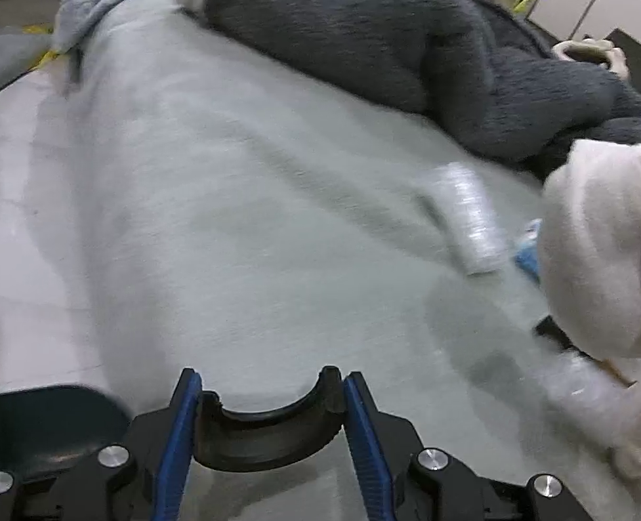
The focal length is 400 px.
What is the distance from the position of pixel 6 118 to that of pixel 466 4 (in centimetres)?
105.4

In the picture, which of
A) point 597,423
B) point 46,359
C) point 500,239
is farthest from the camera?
point 46,359

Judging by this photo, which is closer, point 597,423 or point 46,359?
point 597,423

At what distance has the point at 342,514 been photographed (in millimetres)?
126

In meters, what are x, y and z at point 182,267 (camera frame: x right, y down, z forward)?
(-0.068, 0.003, 0.192)

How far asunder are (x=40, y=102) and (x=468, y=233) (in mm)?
1126

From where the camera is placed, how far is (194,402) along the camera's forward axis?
0.334ft

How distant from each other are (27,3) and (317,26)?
1557mm

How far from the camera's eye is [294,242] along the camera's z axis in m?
0.201

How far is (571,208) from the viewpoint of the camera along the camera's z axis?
0.347 ft

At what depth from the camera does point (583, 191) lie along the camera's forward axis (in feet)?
0.338

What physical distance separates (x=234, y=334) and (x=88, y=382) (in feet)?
1.524

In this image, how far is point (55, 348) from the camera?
502 mm

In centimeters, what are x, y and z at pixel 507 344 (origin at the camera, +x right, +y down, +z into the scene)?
(10.3, 4.4, 20.0)

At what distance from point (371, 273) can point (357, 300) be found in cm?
2.0

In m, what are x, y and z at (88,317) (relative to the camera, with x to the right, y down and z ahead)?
(-0.366, 0.088, 0.558)

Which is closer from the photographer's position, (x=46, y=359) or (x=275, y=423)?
(x=275, y=423)

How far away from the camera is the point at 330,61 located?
0.318 meters

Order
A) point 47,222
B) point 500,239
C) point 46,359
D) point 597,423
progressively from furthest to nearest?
point 47,222 > point 46,359 > point 500,239 > point 597,423

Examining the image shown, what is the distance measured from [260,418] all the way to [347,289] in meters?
0.087

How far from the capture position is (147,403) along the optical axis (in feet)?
0.628

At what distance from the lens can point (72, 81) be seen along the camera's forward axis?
0.662 metres

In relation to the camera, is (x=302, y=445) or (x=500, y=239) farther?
(x=500, y=239)
